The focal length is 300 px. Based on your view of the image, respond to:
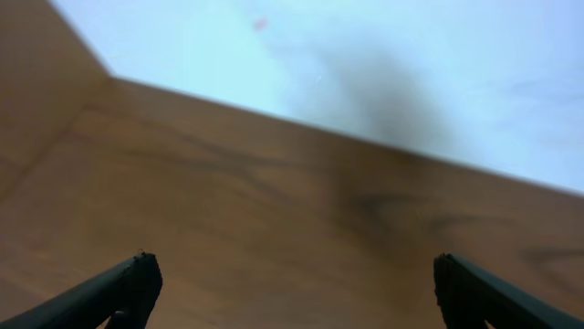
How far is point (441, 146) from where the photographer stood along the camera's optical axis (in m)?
0.399

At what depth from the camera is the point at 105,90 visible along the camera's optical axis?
21.99 inches

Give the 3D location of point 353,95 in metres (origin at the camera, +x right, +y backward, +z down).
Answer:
(0.077, -0.381, -0.090)

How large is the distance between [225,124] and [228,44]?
0.456 ft

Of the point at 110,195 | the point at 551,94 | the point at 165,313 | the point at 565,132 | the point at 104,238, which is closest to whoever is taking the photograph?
the point at 551,94

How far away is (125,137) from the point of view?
495 mm

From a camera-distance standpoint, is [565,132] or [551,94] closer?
[551,94]

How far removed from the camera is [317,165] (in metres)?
0.435

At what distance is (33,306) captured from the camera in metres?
0.371

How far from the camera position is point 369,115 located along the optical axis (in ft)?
1.321

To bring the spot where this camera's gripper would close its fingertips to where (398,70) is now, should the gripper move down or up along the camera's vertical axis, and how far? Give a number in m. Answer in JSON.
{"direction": "up", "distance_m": 0.137}

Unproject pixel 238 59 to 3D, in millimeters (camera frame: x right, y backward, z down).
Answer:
(-76, -407, -145)

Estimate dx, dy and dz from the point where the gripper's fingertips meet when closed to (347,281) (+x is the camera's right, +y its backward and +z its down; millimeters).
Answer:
(64, -257, 104)

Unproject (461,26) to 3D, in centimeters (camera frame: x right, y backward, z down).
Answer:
(14.8, -25.9, -12.3)

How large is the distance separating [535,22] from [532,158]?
0.188 m

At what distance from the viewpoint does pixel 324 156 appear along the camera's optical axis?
0.442 meters

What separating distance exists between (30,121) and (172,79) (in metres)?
0.230

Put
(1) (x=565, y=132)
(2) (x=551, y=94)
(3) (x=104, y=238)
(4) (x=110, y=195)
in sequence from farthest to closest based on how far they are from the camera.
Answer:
1. (4) (x=110, y=195)
2. (3) (x=104, y=238)
3. (1) (x=565, y=132)
4. (2) (x=551, y=94)

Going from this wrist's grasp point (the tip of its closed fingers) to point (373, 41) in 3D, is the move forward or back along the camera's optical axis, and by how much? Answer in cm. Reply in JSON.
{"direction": "forward", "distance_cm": 21.0}

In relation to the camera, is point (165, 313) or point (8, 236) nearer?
point (165, 313)

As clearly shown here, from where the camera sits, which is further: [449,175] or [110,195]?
[110,195]

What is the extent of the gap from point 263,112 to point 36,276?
0.386 m

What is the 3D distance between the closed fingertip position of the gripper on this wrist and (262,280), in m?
0.289

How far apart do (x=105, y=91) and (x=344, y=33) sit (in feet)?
1.574

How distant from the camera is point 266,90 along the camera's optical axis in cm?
43.8

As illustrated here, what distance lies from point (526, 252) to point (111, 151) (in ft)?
1.986

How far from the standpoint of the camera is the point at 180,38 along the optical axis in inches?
16.31
